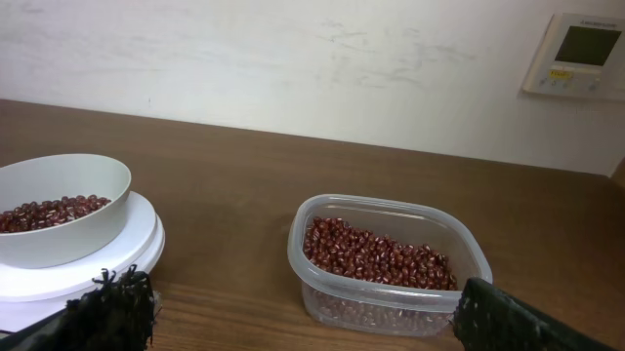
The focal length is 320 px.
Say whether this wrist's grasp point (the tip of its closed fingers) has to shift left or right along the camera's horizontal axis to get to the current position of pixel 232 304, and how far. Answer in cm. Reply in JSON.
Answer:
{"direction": "left", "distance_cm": 6.9}

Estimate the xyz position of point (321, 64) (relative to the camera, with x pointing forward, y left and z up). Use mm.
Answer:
(563, -21, 196)

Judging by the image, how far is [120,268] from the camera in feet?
0.873

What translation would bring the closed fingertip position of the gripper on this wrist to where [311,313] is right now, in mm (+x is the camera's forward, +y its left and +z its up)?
(180, -1, -86)

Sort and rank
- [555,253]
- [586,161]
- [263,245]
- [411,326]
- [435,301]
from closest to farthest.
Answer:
[435,301] → [411,326] → [263,245] → [555,253] → [586,161]

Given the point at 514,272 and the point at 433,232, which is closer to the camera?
the point at 433,232

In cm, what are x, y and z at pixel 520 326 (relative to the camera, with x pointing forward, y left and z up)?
(6.9, -4.7, -3.3)

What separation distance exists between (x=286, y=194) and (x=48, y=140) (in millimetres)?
404

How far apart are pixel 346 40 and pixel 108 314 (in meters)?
0.547

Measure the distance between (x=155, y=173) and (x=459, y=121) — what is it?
53.0cm

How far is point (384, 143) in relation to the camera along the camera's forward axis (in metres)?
0.625

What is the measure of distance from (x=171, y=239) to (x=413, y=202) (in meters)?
0.327

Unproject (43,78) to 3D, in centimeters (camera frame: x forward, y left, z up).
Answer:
(61.3, 52.0, 18.9)

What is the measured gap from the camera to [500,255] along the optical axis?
379 mm

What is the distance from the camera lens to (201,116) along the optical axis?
62.8cm

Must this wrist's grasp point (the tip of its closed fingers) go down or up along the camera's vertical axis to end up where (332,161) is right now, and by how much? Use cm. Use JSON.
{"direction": "up", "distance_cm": 5.9}

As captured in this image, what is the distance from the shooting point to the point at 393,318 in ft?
0.829

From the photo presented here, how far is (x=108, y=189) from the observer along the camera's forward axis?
0.318m

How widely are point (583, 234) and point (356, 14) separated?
1.539ft

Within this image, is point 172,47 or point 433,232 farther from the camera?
point 172,47

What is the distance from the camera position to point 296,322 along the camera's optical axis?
276 millimetres

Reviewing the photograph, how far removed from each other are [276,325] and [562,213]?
468mm

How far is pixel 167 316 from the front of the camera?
26.8 centimetres

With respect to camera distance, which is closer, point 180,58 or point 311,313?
point 311,313

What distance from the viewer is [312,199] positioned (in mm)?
307

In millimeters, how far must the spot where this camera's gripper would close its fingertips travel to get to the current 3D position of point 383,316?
184

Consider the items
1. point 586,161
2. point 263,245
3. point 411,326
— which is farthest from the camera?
point 586,161
